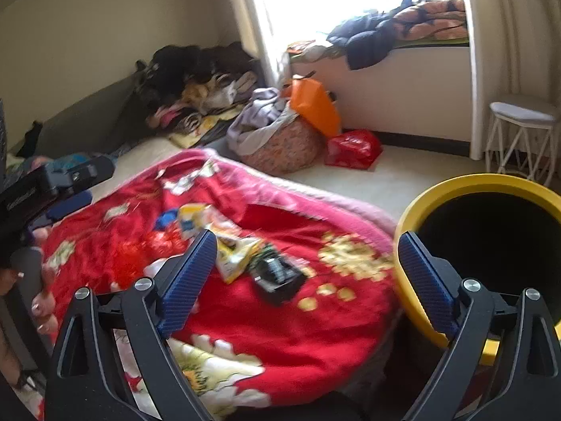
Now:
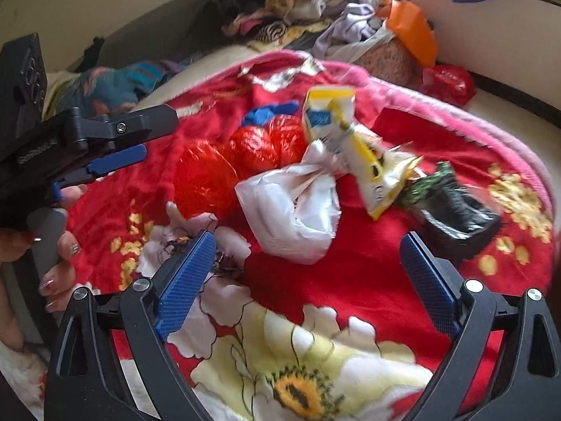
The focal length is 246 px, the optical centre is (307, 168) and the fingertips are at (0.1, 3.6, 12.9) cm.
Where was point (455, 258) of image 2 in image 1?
[274, 302]
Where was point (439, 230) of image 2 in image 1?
[260, 286]
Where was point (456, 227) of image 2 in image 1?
[273, 283]
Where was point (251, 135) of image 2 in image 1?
[154, 238]
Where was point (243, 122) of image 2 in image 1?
[155, 224]
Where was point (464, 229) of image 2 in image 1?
[277, 283]
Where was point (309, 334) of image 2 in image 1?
[191, 347]
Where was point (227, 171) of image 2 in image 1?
[142, 261]
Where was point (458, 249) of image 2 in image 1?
[273, 296]
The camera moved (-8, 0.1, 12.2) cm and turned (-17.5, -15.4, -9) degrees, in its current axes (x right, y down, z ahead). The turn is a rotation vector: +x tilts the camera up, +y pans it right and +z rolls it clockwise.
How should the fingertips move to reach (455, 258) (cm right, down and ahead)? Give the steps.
In image 1: (274, 302)
Lens distortion: too large to triangulate
Depth by eye: about 13.2 cm
Right of the camera: about 9.7 cm
Down from the camera: about 5.9 cm
From the fingertips = (right, down, depth) - fingertips = (9.7, 5.9, 13.2) - (0.1, 3.6, 12.9) = (9.6, 2.3, 0.3) cm
Is that point where the fingertips would close? no
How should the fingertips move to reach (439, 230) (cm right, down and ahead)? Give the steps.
In image 1: (260, 286)
Lens distortion: too large to triangulate
Depth by eye: about 14.0 cm
Right of the camera: about 8.6 cm
Down from the camera: about 4.0 cm
From the fingertips = (right, down, depth) - fingertips = (8.6, 4.0, 14.0) - (0.1, 3.6, 12.9) = (8.5, 0.4, 1.1) cm
Is that point where the fingertips would close? no
